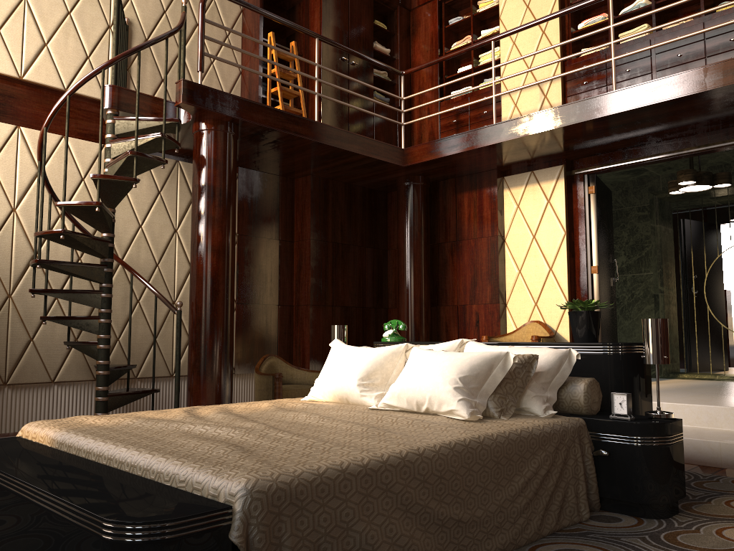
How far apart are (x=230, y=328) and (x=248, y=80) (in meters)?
2.47

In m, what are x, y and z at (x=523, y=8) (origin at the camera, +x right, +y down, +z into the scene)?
(1.42, -2.43, 5.78)

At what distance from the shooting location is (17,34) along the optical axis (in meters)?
4.43

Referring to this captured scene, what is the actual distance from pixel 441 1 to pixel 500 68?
48.6 inches

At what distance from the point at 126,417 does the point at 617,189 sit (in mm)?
5761

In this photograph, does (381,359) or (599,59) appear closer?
(381,359)

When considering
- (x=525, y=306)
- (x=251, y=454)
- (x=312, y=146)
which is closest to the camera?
(x=251, y=454)

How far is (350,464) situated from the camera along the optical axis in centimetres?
160

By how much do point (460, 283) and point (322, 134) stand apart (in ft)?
6.39

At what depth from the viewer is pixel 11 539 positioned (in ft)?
5.39

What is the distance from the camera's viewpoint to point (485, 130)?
5090 millimetres

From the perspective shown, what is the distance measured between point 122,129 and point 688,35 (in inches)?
148

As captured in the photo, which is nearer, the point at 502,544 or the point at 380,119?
the point at 502,544

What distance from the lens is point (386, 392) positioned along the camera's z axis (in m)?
2.79

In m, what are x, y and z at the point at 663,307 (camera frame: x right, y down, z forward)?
(2.99, 0.32, 6.42)

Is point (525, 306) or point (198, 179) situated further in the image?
point (525, 306)

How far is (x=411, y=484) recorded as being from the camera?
5.69ft

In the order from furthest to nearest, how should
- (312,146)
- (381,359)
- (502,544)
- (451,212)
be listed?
(451,212)
(312,146)
(381,359)
(502,544)

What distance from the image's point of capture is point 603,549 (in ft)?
6.73

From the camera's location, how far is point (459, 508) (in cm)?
187

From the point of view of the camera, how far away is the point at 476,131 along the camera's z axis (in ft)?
16.9

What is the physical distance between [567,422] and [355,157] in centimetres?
347

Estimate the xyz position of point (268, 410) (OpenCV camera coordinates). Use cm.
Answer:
(-41, 56, 264)
